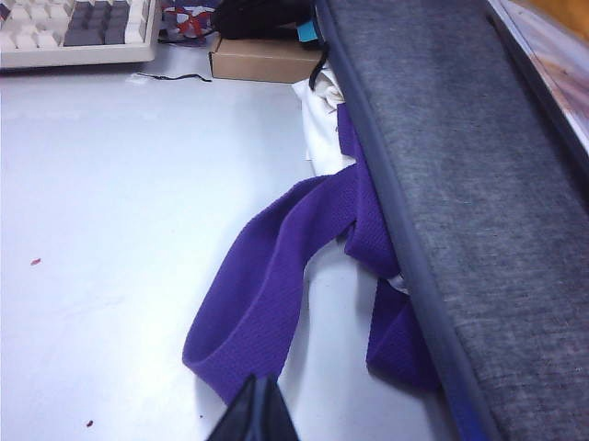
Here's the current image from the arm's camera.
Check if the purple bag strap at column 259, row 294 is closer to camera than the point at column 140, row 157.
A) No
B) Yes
B
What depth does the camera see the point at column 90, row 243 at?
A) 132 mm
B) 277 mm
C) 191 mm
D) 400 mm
B
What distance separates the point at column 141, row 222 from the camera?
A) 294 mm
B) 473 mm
A
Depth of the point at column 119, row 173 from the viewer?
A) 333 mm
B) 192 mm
A
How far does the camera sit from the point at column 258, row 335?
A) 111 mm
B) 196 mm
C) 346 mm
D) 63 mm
B
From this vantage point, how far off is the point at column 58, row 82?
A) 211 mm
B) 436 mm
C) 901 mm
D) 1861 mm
B
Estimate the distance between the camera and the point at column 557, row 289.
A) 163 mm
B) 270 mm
A
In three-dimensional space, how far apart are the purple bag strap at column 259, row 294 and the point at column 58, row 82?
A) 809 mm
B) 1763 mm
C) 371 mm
C
